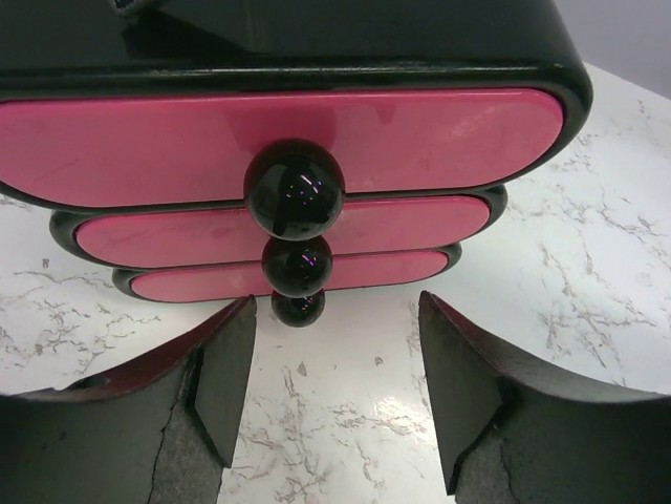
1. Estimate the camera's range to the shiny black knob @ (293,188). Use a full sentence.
The z-distance from the camera to the shiny black knob @ (293,188) is 11.7 cm.
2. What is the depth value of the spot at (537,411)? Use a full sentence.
The z-distance from the camera to the spot at (537,411) is 6.2 cm.
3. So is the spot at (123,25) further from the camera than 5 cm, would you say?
yep
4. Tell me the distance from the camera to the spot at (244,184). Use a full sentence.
The distance between the camera and the spot at (244,184) comes out to 12.9 cm.
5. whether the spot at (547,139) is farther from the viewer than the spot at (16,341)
nope
